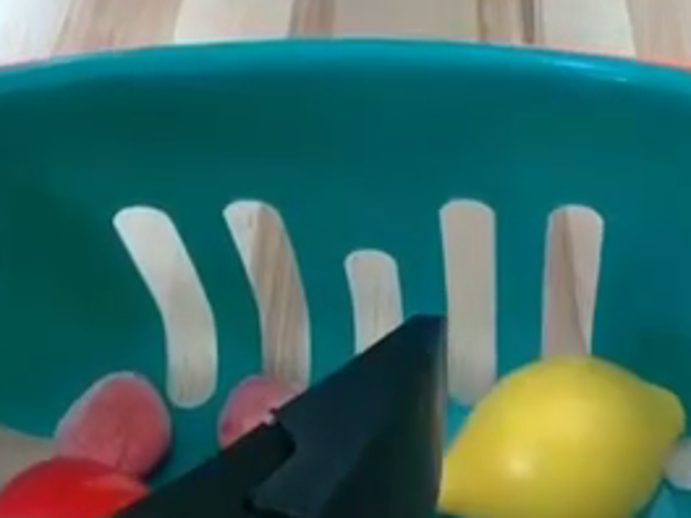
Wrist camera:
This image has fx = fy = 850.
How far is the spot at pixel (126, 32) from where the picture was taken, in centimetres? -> Maybe 33.9 centimetres.
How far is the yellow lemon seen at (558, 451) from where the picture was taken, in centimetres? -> Maybe 18.5 centimetres.
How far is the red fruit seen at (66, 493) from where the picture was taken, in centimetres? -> Maybe 19.2 centimetres.
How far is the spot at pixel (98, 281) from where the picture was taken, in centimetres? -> Maybe 23.2 centimetres.
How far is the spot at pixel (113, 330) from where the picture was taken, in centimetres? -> Maybe 24.3 centimetres.
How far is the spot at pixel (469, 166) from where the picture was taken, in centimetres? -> Maybe 19.3 centimetres.
